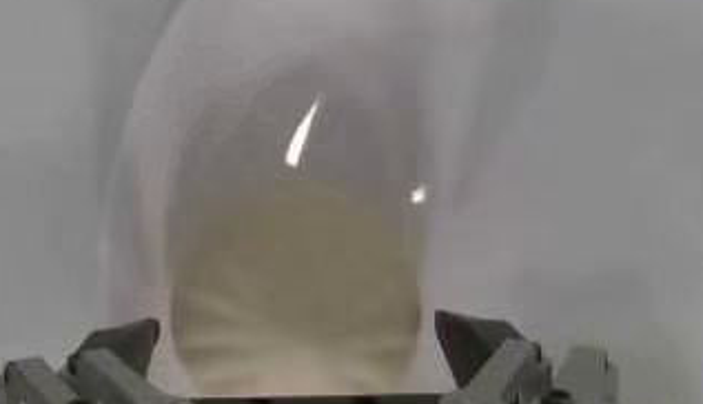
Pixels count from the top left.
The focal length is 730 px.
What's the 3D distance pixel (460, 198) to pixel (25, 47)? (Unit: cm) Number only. 16.1
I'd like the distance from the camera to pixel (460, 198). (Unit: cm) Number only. 25.9
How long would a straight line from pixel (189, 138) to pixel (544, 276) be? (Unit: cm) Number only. 13.3
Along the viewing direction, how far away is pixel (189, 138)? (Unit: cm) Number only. 23.6
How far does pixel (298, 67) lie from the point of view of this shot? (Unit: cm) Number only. 24.1
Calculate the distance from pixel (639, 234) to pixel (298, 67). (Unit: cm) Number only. 13.3
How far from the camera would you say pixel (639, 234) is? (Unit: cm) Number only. 26.6
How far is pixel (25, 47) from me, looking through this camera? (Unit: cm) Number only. 24.4
